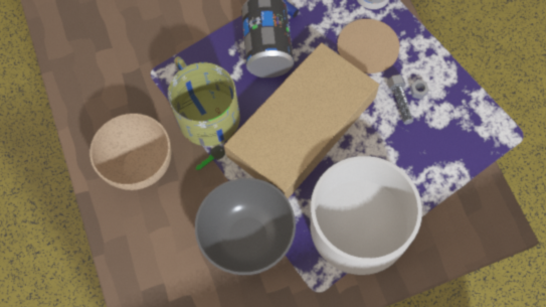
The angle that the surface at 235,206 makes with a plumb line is 46 degrees.
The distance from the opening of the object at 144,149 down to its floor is 6 centimeters.
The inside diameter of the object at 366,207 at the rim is 14 centimeters.
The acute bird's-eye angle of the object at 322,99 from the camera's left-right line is 50 degrees.
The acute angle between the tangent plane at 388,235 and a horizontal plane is 0 degrees.
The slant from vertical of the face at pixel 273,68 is 0 degrees.
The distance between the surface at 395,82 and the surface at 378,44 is 9 centimeters.
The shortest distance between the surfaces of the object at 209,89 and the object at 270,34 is 4 centimeters.
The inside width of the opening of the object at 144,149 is 11 centimeters.
